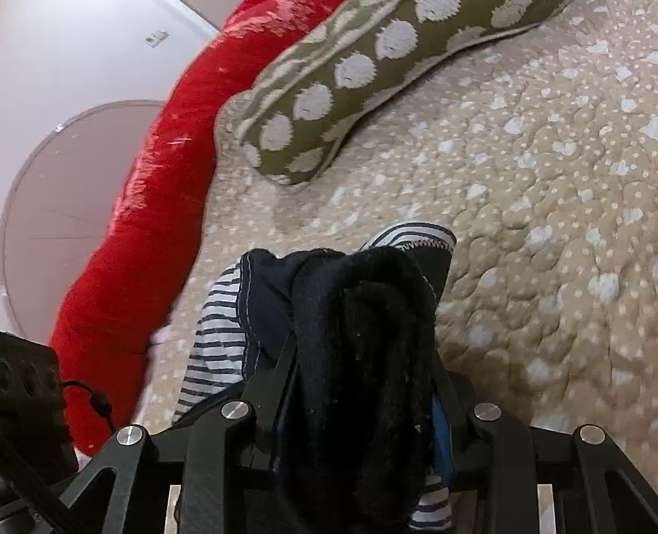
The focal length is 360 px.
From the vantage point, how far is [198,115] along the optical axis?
1.873 feet

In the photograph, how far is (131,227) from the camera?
1.709ft

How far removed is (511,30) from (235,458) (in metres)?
0.348

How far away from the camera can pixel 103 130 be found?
1.367 meters

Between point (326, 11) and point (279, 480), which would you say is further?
point (326, 11)

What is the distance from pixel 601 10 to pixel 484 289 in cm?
25.6

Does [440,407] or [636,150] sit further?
[636,150]

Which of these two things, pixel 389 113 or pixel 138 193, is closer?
pixel 389 113

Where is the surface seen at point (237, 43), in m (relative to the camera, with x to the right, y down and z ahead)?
(-0.202, -0.464, 0.630)

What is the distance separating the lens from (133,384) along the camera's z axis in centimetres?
51.4

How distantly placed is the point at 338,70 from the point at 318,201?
0.130 metres

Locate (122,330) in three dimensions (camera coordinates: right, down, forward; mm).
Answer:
(-337, 105, 507)

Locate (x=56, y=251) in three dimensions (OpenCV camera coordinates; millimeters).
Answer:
(-1125, -46, 1157)

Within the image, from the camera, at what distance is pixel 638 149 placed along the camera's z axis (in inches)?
4.82

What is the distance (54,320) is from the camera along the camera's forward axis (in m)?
1.108

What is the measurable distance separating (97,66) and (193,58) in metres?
0.619

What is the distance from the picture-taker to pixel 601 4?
0.550ft

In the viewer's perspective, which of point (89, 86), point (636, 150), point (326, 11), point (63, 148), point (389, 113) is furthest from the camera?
point (89, 86)

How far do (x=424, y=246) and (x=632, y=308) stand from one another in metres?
0.091

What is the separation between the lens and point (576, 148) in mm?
157

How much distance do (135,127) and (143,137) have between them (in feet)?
0.225

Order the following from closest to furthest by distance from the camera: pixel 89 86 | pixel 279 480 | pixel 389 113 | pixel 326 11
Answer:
pixel 279 480 < pixel 389 113 < pixel 326 11 < pixel 89 86

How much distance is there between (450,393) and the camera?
0.088 m
